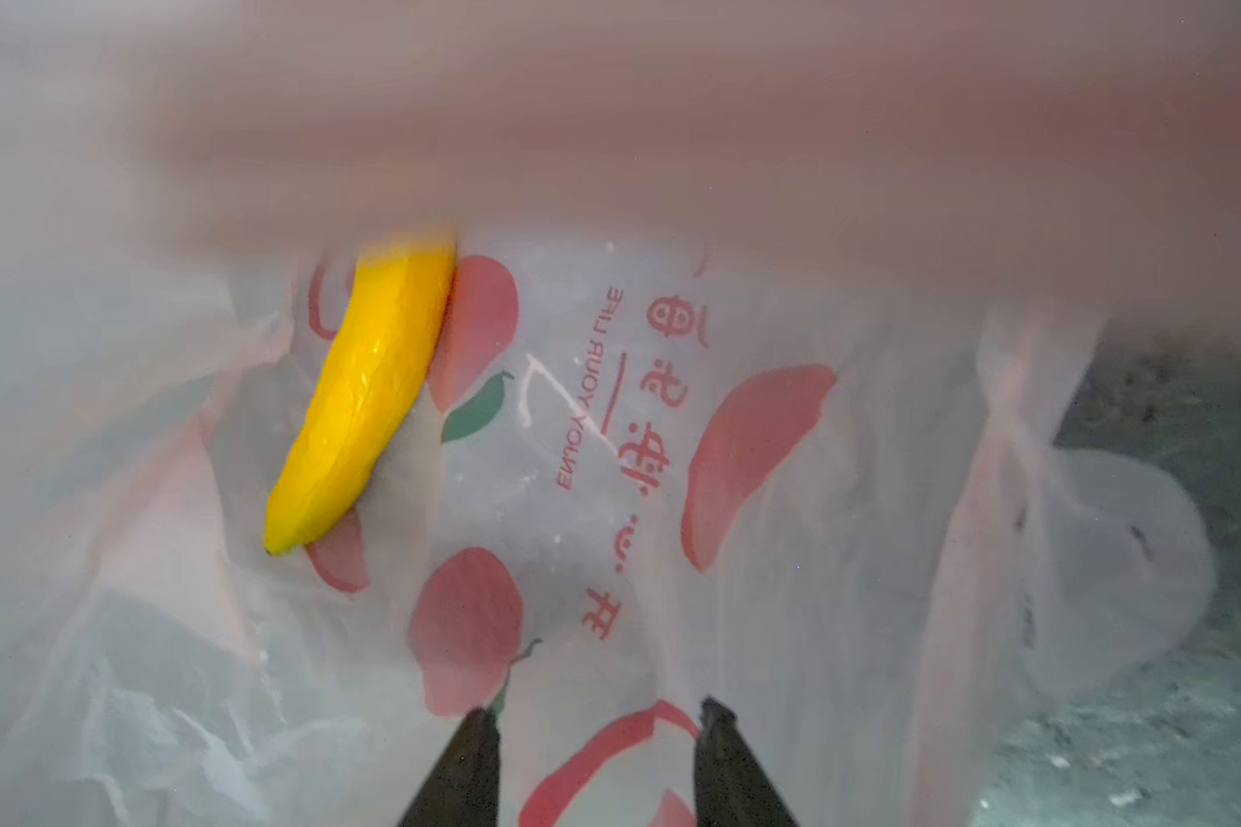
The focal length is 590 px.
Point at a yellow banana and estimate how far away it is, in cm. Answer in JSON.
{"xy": [403, 279], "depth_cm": 21.8}
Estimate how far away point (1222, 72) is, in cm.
12.6
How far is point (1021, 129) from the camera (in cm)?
14.3
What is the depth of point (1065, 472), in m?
0.135
